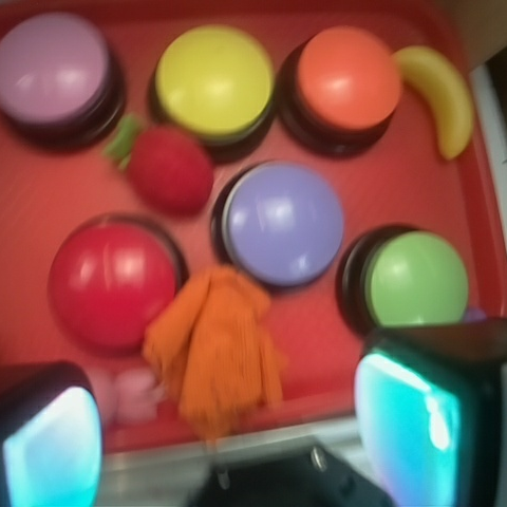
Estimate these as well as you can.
**Question:** Please estimate how far the yellow dome button located at (214,71) lies from the orange dome button located at (349,81). (Unit: cm) Answer in JSON.
**Answer:** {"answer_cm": 8.5}

**Question:** Looking at the yellow dome button located at (214,71), how wide is it (cm)? Answer in JSON.
**Answer:** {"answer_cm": 7.0}

**Question:** Let me know the depth of the orange dome button located at (349,81). (Unit: cm) Answer in JSON.
**Answer:** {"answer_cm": 21.5}

